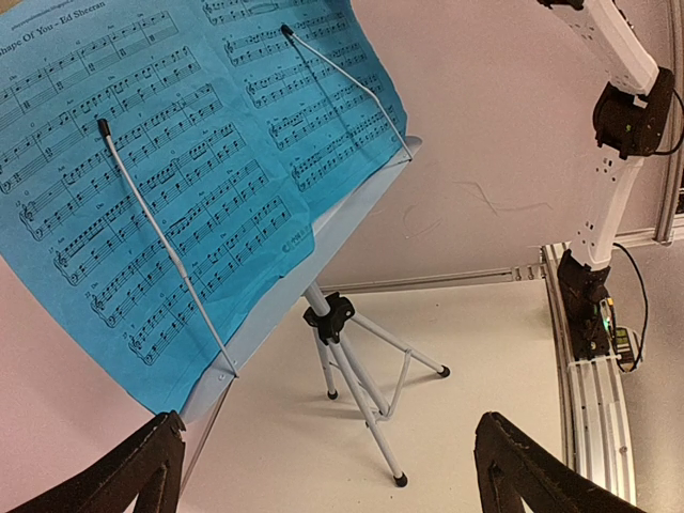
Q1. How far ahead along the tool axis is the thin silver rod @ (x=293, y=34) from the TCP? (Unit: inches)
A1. 11.6 in

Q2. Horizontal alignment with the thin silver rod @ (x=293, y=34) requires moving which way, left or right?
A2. left

